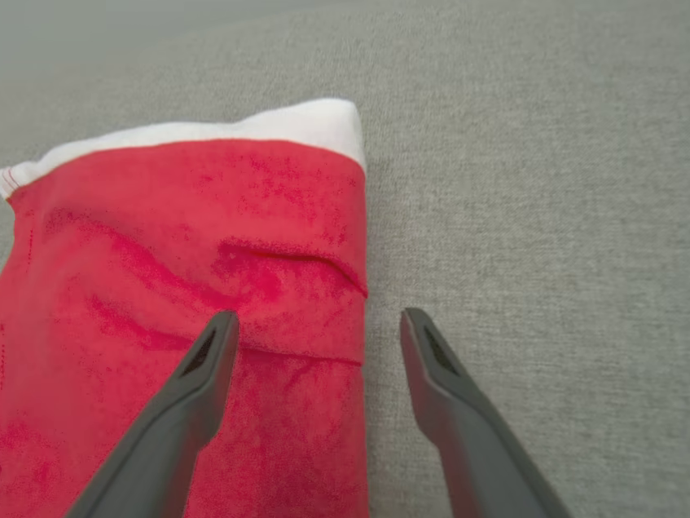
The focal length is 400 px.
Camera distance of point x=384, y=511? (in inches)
About 4.4 inches.
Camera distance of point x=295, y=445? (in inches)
About 4.3 inches.
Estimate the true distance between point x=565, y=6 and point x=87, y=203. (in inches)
About 9.4 inches.
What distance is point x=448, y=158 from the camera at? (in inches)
About 6.7 inches.
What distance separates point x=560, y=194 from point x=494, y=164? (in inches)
About 1.1 inches.
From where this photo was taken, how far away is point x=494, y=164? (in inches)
About 6.5 inches.
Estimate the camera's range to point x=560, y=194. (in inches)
About 6.0 inches.
